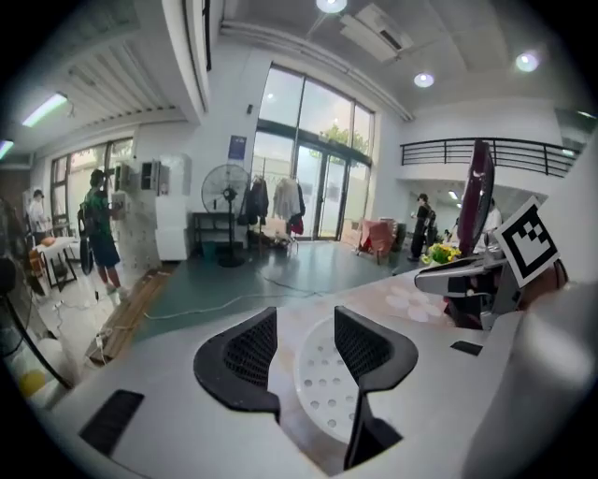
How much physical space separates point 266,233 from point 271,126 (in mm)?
2300

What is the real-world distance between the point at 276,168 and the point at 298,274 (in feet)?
7.448

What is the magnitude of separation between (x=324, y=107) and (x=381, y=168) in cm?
243.3

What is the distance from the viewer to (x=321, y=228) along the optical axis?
12.449 ft

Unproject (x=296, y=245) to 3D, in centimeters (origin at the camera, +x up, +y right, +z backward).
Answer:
(-15.7, -16.2, -305.5)

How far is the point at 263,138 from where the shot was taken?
8.359ft

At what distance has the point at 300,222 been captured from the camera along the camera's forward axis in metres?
2.932

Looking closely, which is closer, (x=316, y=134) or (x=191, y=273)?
(x=191, y=273)

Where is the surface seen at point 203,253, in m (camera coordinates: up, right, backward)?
(-0.252, -1.723, -2.115)

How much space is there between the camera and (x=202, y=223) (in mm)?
2171

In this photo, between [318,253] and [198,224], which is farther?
[318,253]

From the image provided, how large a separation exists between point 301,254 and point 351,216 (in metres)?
2.271

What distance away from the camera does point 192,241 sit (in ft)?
6.789

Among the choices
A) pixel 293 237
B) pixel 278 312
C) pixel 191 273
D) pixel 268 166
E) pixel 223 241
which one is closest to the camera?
pixel 278 312

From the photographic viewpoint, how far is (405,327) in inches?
10.27

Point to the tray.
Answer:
(321, 394)

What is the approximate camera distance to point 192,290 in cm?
123.8

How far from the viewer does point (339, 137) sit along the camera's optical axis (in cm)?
329.7
